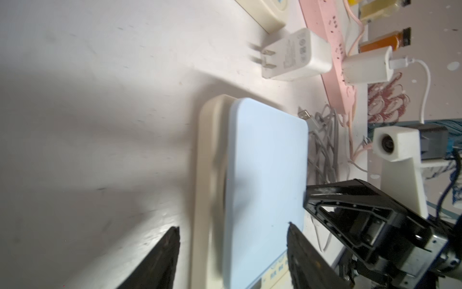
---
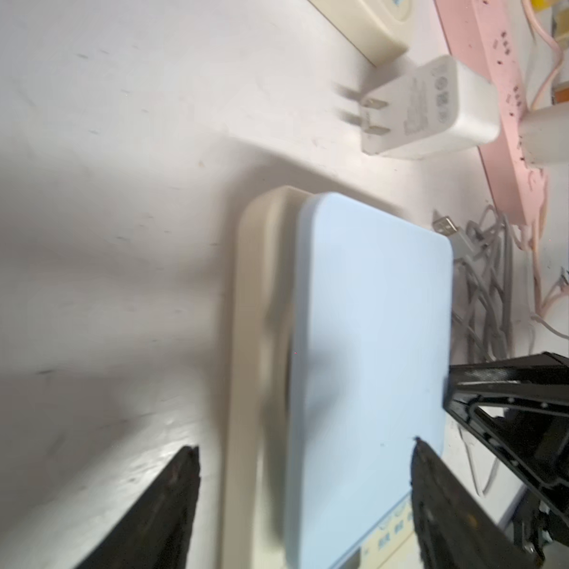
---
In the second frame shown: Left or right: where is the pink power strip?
right

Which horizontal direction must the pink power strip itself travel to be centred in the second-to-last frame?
left

